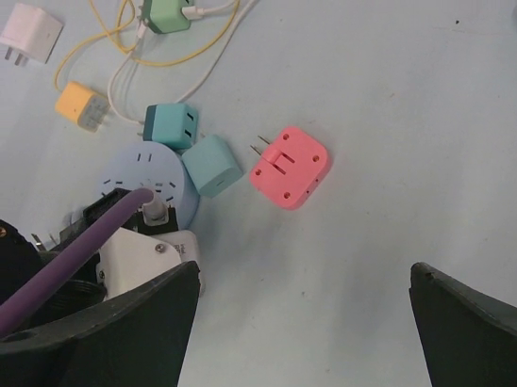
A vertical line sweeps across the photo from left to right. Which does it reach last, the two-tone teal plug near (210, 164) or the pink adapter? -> the pink adapter
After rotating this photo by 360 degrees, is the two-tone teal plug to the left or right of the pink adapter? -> left
